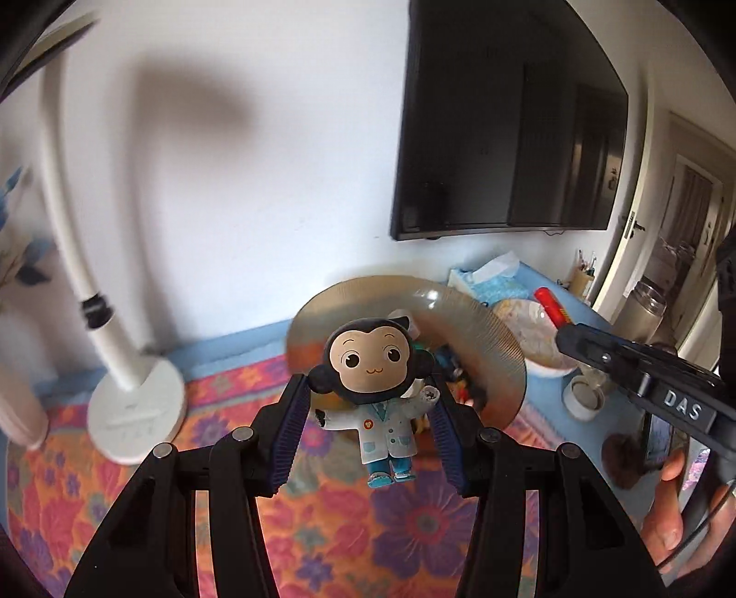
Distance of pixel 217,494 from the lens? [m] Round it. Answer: Pixel 217,494 sits about 0.05 meters away.
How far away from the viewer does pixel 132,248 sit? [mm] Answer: It's 256 millimeters away.
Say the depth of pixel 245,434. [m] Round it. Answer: 0.07 meters from the camera.
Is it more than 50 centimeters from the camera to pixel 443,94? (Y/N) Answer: N
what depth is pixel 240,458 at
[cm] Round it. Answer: It's 7 centimeters away.
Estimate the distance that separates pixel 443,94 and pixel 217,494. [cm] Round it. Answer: Just about 36 centimeters.
